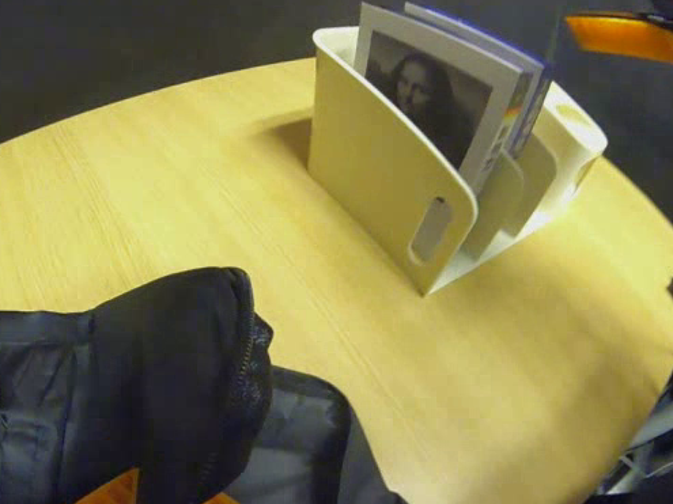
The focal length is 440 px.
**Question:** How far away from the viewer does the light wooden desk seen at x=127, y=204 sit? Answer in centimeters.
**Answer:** 42.0 cm

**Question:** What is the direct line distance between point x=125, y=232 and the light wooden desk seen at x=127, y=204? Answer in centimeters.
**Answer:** 4.6 cm

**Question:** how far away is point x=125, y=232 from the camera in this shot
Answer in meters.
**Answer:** 0.394 m

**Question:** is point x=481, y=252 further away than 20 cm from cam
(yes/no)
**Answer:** yes

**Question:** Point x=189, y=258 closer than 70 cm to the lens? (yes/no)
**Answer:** yes

